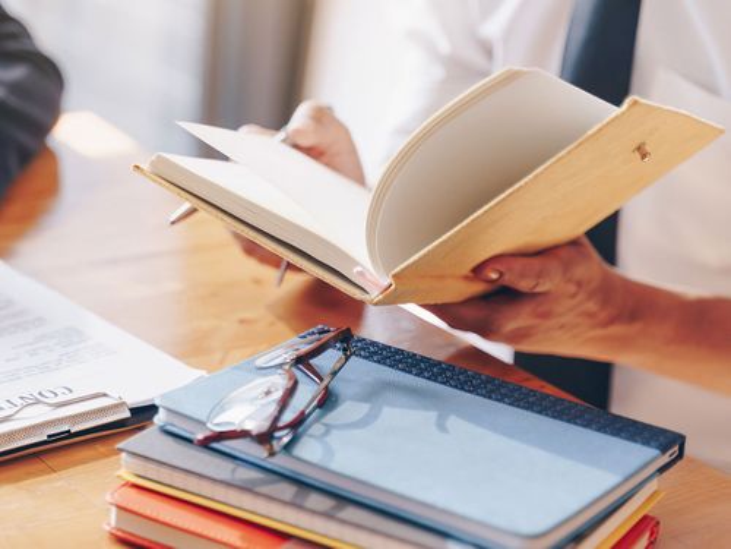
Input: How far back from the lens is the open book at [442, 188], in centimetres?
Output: Looks like 95.9 centimetres.
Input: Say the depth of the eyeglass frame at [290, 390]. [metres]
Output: It's about 0.847 metres away.
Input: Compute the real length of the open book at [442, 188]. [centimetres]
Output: That's around 30.6 centimetres.
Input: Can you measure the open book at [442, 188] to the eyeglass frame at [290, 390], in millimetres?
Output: My estimate is 169 millimetres.
